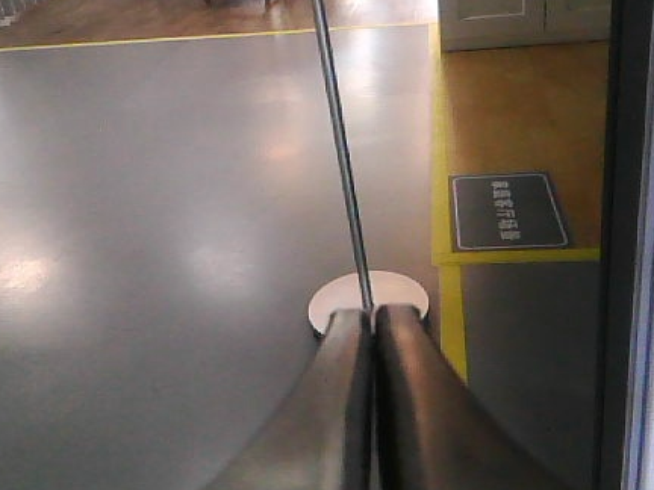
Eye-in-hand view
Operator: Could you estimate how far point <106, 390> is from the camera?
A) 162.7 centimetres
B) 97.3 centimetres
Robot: A
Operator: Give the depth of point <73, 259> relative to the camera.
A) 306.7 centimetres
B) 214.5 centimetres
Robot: B
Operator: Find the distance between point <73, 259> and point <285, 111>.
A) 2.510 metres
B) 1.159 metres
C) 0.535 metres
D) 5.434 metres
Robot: B
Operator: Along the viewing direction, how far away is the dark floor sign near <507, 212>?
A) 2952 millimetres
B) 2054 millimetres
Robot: B
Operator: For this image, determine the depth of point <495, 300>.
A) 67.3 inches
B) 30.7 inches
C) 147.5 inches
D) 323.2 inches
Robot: A
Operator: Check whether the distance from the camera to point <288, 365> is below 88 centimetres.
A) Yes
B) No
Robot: B
